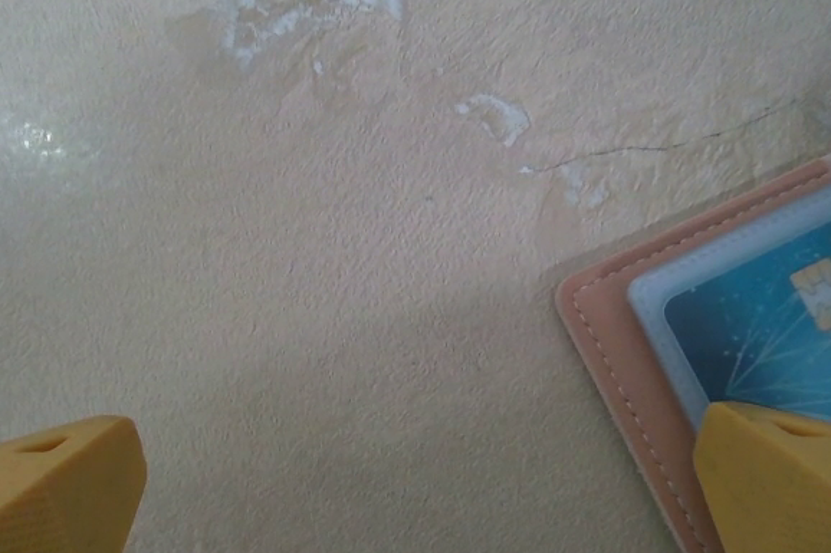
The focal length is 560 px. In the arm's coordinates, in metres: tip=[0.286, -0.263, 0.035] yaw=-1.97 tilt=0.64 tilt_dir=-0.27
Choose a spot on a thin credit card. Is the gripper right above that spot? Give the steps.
Thin credit card: at (761, 318)
Spot straight below the gripper: (421, 417)
Error right in the image ≈ 0.061 m
Error up in the image ≈ 0.019 m
Image right, in the arm's axes = (cos(yaw), sin(yaw)) = (cos(-1.97), sin(-1.97)) = (-0.389, -0.921)
Image up, in the arm's axes = (-sin(yaw), cos(yaw)) = (0.921, -0.389)
Move = error right × image right + error up × image up = 0.061 × (-0.389, -0.921) + 0.019 × (0.921, -0.389) = (-0.006, -0.064) m
Target = tip + move = (0.286, -0.263) + (-0.006, -0.064) = (0.280, -0.327) m
Distance to move = √((-0.006)² + (-0.064)²) = 0.064 m
Lined up (within 0.02 m)? 0.064 ≥ 0.02, so no
